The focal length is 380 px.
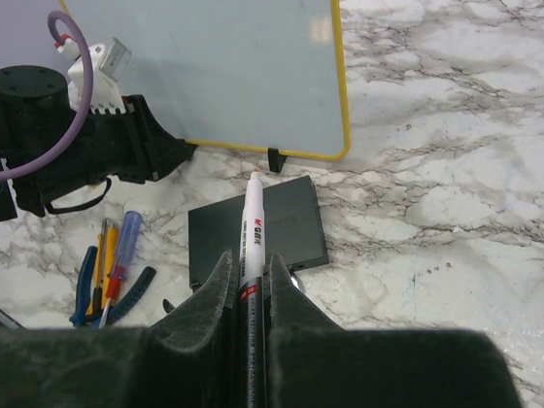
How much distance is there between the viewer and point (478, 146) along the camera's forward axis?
1.316 feet

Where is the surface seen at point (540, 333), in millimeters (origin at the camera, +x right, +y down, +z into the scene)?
(228, 110, 316)

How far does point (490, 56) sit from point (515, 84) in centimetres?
4.8

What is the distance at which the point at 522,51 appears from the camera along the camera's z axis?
0.427 metres

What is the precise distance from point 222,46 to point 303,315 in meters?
0.363

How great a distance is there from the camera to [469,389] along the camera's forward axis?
30 mm

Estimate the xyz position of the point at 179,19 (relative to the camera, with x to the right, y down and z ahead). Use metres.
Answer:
(-0.096, -0.190, 0.394)

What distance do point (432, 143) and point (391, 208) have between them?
0.290ft

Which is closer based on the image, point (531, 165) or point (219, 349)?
point (219, 349)

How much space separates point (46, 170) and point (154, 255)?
7.26 inches

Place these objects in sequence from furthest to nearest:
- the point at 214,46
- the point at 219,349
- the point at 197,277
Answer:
the point at 197,277
the point at 214,46
the point at 219,349

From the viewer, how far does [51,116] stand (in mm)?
321

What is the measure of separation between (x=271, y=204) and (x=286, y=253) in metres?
0.062

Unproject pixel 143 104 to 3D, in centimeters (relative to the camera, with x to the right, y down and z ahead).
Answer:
(-14.4, -11.1, 42.6)

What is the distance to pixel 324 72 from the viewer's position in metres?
0.361

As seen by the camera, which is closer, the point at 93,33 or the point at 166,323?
the point at 166,323

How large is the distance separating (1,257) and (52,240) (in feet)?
0.357

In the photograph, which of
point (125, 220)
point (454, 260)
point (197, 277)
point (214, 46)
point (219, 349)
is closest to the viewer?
point (219, 349)

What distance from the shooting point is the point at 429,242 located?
0.379 metres

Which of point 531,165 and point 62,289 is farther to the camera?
point 62,289

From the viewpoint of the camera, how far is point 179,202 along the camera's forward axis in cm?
51.7

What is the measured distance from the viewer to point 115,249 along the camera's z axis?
19.77 inches

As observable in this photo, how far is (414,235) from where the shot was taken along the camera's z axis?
0.387m
